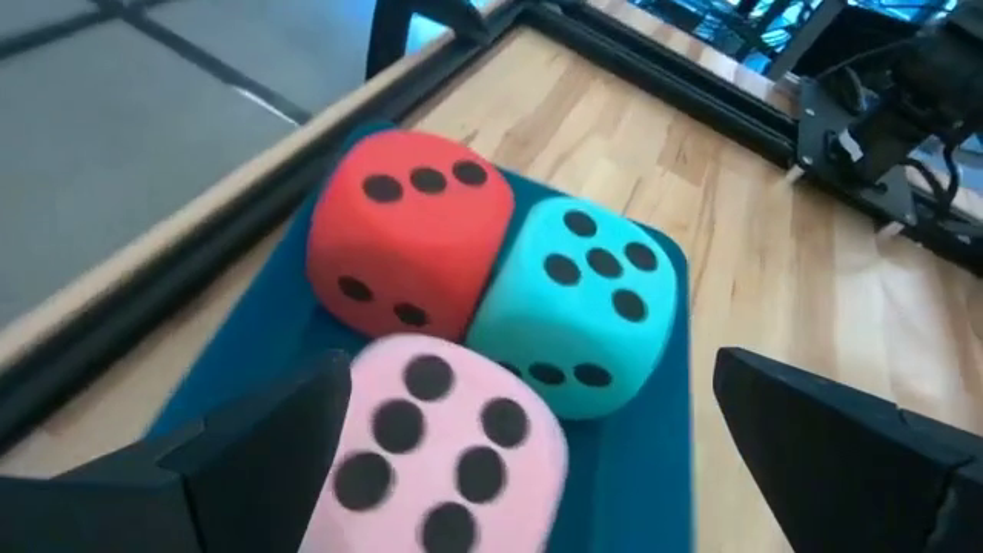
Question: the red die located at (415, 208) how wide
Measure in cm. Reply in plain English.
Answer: Around 7.6 cm across.

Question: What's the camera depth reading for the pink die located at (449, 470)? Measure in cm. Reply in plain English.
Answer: About 15.1 cm.

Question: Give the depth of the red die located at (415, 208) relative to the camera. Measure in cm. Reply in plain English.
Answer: The camera is 20.8 cm from the red die located at (415, 208).

